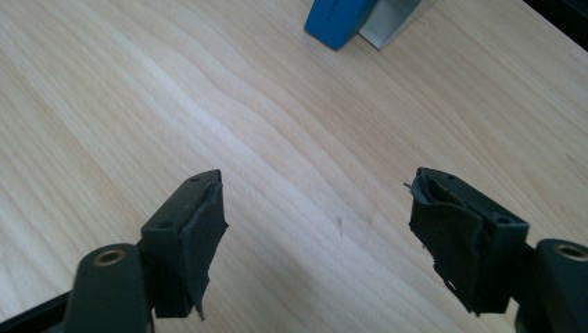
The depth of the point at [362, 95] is 195 millimetres.
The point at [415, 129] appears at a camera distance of 196 millimetres.
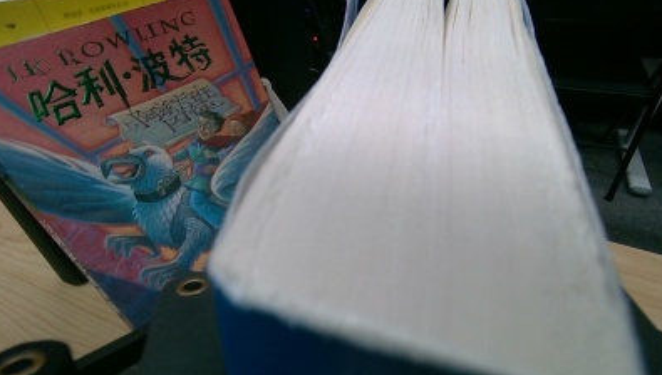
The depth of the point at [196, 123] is 264 millimetres.
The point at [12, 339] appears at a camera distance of 287 millimetres.
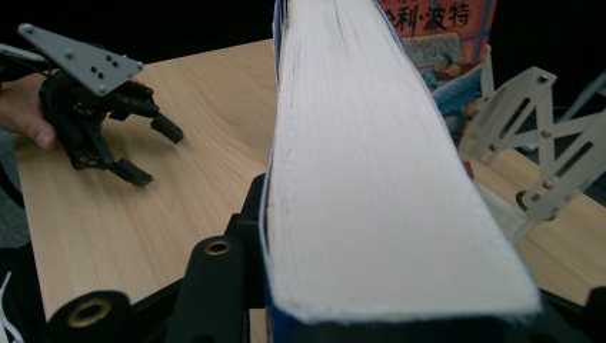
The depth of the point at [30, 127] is 311 millimetres.
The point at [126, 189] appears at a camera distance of 350 millimetres.
